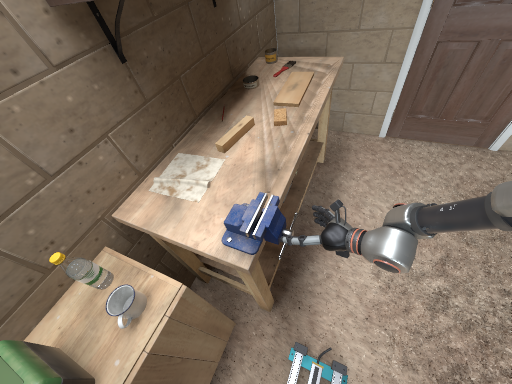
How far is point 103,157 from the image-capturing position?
81.3cm

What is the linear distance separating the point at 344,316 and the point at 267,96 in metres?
1.363

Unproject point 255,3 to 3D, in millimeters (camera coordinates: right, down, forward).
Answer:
(-3, -1268, 1486)

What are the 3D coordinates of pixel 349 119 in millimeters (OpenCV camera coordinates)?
(926, -718, 2187)

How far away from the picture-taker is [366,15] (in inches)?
61.26

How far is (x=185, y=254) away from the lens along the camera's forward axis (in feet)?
4.013

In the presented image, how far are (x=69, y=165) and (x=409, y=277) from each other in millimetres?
1796

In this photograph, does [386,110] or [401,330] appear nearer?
[401,330]

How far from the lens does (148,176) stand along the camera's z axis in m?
1.001

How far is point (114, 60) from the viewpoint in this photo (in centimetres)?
77.2

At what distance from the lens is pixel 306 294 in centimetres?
139.8

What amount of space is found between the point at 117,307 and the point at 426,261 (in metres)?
1.683

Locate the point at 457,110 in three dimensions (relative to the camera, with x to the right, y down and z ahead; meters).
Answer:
(1.610, -0.651, 1.765)

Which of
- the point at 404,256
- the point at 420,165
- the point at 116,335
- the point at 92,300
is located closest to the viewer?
the point at 404,256

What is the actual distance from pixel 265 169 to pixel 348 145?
1.594 metres

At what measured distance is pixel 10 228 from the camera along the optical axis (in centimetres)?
62.5

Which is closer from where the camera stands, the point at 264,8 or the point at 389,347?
the point at 389,347

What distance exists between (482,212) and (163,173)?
1.011 metres

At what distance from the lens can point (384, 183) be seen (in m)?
1.836

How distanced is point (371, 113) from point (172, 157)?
186.7 cm

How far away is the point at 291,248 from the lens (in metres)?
1.605

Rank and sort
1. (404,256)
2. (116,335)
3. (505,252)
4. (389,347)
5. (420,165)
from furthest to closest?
1. (420,165)
2. (505,252)
3. (389,347)
4. (116,335)
5. (404,256)

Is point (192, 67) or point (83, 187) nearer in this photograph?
point (83, 187)
